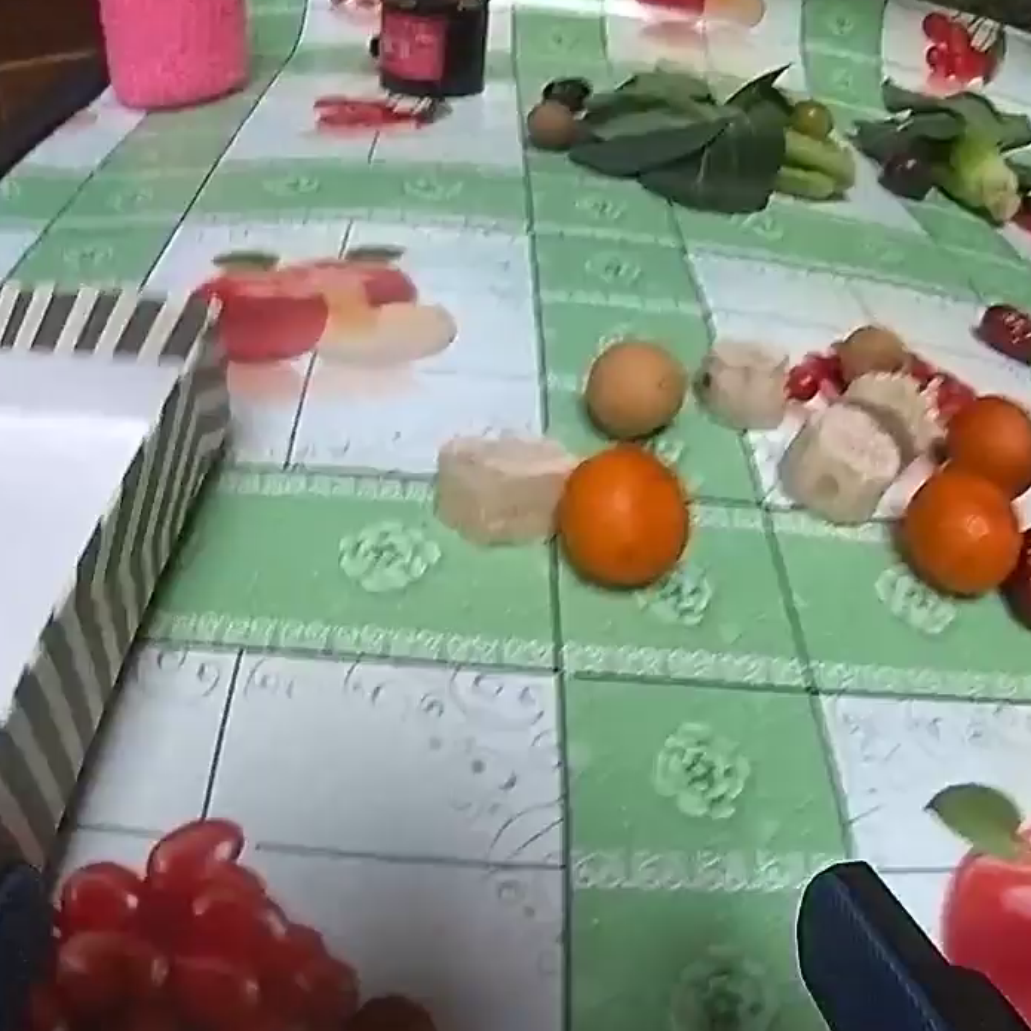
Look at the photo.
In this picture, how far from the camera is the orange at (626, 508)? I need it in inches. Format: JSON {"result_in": 7.7}
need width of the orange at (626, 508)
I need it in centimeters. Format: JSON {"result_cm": 3.0}
